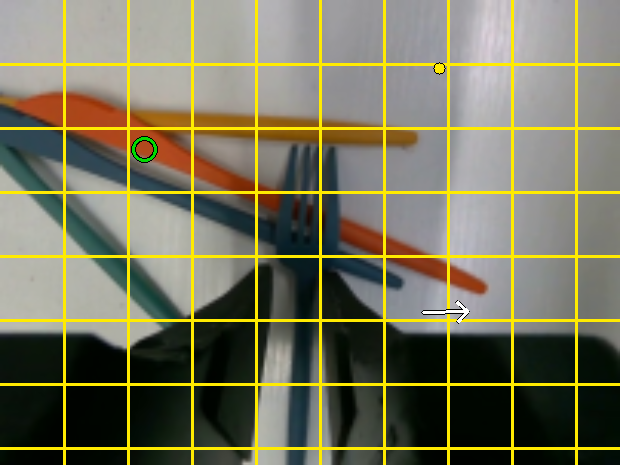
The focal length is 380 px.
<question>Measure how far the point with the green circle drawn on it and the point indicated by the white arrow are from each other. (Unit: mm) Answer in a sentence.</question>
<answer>Measured in 3D, the distance from the point with the green circle drawn on it to the point indicated by the white arrow is 139 mm.</answer>
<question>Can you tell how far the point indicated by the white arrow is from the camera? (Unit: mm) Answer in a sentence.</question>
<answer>Looking through the camera, the point indicated by the white arrow is about 153 mm away.</answer>
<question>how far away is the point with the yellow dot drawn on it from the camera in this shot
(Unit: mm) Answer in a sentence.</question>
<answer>The depth of the point with the yellow dot drawn on it is 139 mm.</answer>
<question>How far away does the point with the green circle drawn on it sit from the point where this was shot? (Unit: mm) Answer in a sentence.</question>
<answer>From the viewpoint of this photo, the point with the green circle drawn on it is 137 mm away.</answer>
